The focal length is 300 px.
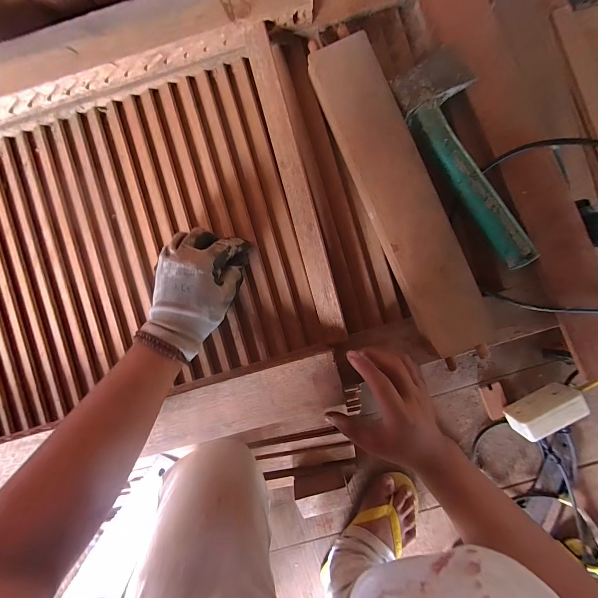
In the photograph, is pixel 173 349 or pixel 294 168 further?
pixel 294 168

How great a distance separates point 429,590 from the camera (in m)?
0.233

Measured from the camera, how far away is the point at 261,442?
49.9 cm

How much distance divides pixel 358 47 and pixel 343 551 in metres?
0.719

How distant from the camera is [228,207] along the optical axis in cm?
39.3

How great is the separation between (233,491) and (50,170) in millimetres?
492

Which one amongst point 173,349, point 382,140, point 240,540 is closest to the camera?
point 173,349

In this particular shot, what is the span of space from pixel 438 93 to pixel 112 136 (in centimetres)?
41.1

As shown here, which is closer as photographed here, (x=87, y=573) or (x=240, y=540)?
(x=240, y=540)

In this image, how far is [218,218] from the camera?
39.3cm

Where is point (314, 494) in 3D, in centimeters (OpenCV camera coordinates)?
(2.5, 32.3, 49.8)

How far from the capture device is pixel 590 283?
0.348m

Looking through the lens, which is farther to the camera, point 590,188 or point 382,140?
point 590,188

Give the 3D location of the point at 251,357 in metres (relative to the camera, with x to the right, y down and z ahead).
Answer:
(-0.062, 0.077, 0.391)

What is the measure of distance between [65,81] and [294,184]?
297 millimetres

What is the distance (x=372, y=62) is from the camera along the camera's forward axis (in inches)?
13.45

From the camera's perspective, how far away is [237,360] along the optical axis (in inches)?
15.45

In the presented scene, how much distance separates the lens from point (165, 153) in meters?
0.396

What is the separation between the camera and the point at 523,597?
20.7 cm

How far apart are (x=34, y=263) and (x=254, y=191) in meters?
0.311

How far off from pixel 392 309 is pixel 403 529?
1.350 ft

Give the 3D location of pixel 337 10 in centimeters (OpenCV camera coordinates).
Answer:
(4.8, -35.9, 37.4)

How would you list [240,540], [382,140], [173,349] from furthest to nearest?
[240,540]
[382,140]
[173,349]
